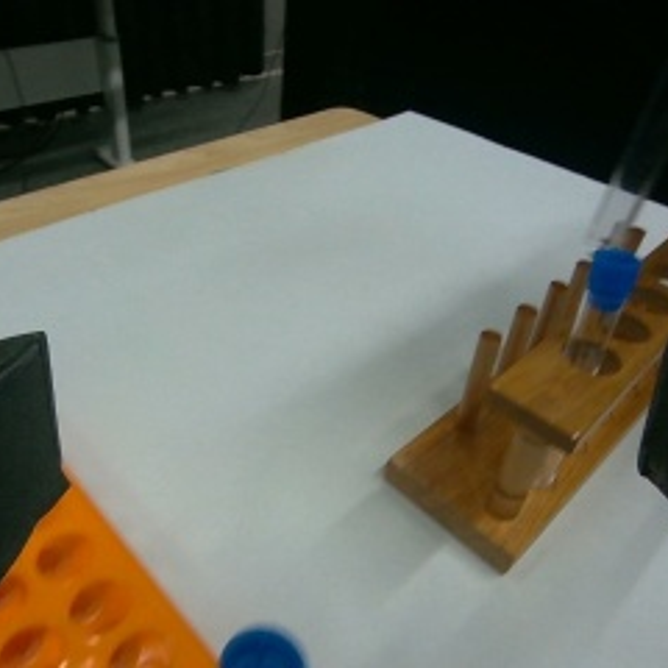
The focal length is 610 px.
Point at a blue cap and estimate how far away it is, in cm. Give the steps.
Pixel: (613, 274)
Edge pixels: (606, 311), (620, 248)
Span in the image = √((620 − 606)² + (311 − 248)²) = 65 px
Real span ≈ 2.3 cm
Distance from the camera = focal length × real span ÷ span in the image = 610 × 2.3 ÷ 65 = 21.6 cm
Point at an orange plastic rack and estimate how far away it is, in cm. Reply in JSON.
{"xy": [82, 610], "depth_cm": 18.8}
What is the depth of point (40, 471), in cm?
8.2
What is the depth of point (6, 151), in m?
2.026
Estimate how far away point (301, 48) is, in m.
1.528
